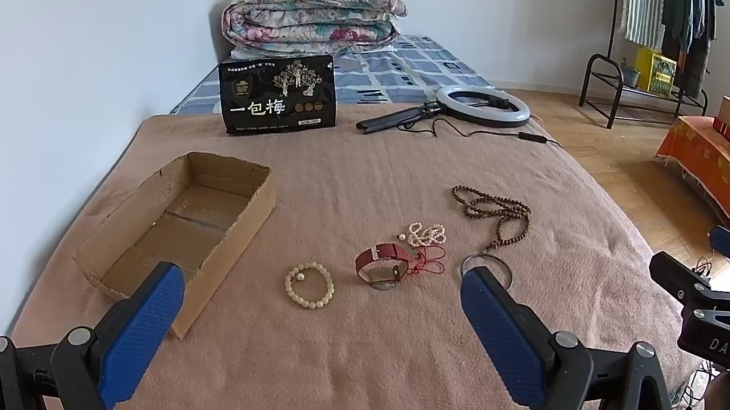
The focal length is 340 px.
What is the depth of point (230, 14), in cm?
115.7
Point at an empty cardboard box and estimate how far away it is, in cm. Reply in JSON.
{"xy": [180, 231], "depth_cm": 43.7}
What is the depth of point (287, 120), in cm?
67.7
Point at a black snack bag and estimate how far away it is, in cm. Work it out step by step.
Location: (277, 95)
Opposite edges: (220, 100), (335, 89)
Size in pixels = √((335 − 220)² + (100 − 89)²) = 116 px
Real size ≈ 23.4 cm
Distance from the camera = focal length × real size / size in pixels = 340 × 23.4 / 116 = 68.6 cm
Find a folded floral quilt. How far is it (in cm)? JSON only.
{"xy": [312, 14], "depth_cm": 120.8}
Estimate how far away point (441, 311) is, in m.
0.322
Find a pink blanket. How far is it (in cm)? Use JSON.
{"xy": [373, 371], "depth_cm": 27.5}
